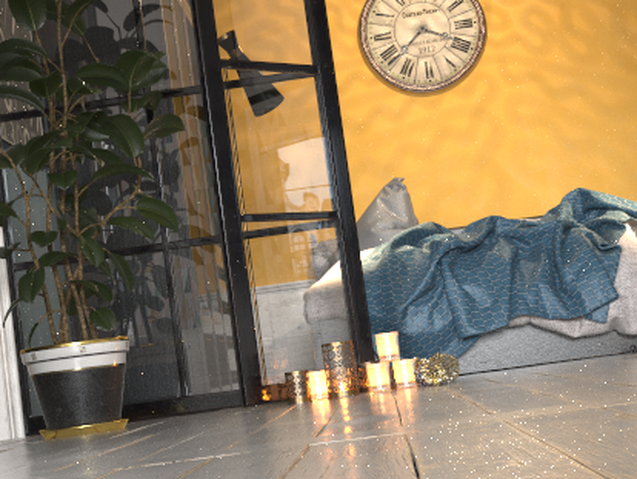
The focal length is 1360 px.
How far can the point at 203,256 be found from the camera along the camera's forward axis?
514 centimetres

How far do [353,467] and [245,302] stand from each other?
3.04 metres

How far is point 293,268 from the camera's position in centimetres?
487

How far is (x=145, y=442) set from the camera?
10.4 feet

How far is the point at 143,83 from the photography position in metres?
4.90

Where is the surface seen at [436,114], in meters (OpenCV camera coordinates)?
(0.67, -0.72, 7.82)

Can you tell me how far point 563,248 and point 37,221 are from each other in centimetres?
212

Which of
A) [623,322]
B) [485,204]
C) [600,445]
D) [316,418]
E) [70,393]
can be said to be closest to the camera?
[600,445]

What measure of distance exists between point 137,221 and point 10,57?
80cm

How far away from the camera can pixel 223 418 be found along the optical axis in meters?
4.16

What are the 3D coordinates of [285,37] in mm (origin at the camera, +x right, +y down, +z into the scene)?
(-123, -747, 5029)

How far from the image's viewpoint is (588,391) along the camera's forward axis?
9.11 feet

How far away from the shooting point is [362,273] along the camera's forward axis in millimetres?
5094

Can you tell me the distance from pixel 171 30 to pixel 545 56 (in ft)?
10.5

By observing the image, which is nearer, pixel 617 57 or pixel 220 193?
pixel 220 193

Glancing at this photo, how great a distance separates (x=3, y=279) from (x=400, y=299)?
5.12 feet

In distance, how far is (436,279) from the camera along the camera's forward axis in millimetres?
5524

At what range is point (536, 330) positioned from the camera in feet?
18.2

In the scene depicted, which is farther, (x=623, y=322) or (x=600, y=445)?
(x=623, y=322)

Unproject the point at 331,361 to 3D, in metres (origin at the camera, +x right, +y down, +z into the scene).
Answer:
(0.05, 0.44, 4.93)

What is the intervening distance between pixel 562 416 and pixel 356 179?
18.8ft

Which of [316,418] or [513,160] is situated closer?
[316,418]

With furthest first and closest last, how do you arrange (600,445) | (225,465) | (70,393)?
(70,393) → (225,465) → (600,445)
